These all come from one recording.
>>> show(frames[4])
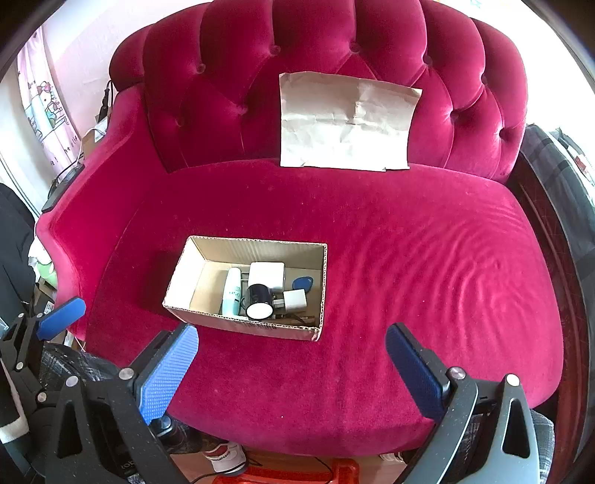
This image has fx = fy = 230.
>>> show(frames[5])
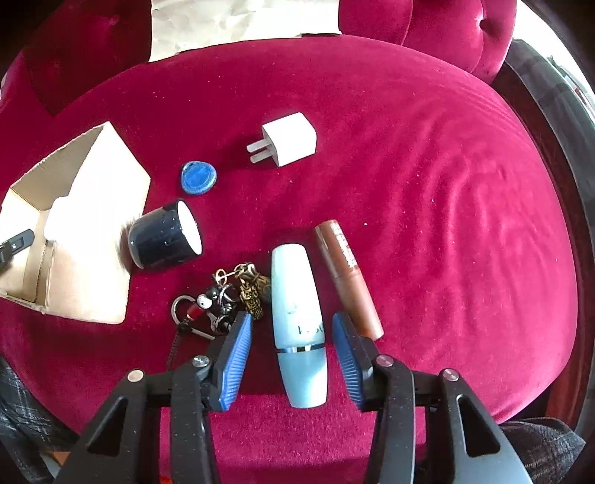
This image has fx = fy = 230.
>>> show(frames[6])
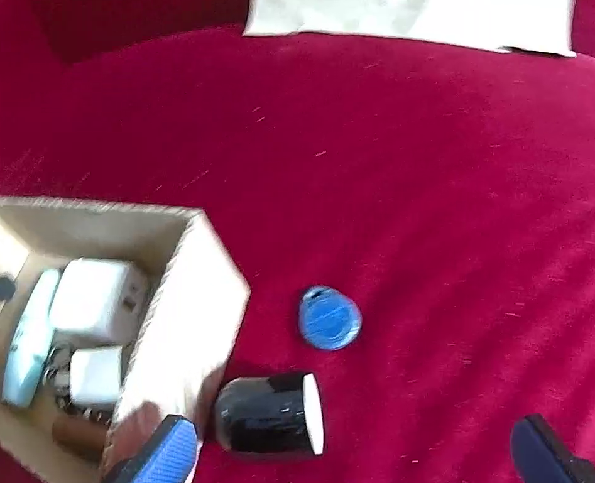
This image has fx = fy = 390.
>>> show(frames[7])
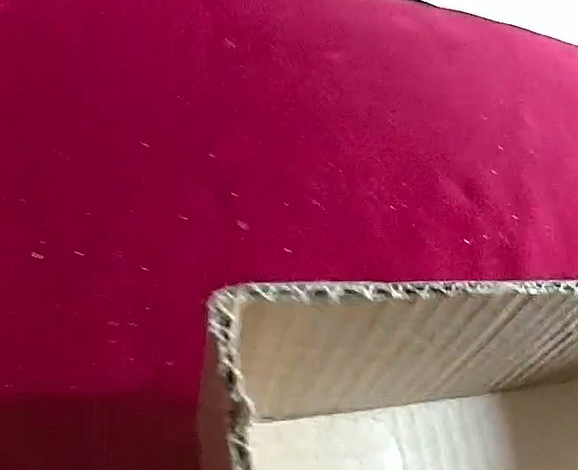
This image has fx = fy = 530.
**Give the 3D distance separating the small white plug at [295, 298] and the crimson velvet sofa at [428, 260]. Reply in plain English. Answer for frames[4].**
Straight-line distance, the small white plug at [295, 298] to the crimson velvet sofa at [428, 260]: 0.235 meters.

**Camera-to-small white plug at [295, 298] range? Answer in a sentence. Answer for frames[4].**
The estimated depth of the small white plug at [295, 298] from the camera is 0.297 meters.

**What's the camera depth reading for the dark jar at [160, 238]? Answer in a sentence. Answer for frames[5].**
The distance from the camera to the dark jar at [160, 238] is 0.107 meters.

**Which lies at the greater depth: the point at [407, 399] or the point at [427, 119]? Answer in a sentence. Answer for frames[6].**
Measured from the camera, the farther of the point at [407, 399] and the point at [427, 119] is the point at [427, 119].

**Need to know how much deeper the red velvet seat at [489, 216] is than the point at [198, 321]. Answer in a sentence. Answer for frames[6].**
The red velvet seat at [489, 216] is more remote from the camera than the point at [198, 321] by 0.042 meters.

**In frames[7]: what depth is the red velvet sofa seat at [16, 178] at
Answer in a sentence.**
The red velvet sofa seat at [16, 178] is at a depth of 0.182 meters.

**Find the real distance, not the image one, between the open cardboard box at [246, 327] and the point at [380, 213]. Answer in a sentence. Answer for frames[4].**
The direct distance between the open cardboard box at [246, 327] and the point at [380, 213] works out to 0.304 meters.

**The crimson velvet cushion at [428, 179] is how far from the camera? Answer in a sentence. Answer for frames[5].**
The camera sees the crimson velvet cushion at [428, 179] at a depth of 0.155 meters.

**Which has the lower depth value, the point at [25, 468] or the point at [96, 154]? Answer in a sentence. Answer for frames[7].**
Between the point at [96, 154] and the point at [25, 468], the nearer to the camera turns out to be the point at [25, 468].

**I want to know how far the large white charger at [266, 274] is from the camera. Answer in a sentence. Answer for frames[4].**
Looking through the camera, the large white charger at [266, 274] is about 0.323 meters away.

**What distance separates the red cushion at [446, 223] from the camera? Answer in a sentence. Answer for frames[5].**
Looking through the camera, the red cushion at [446, 223] is about 0.148 meters away.

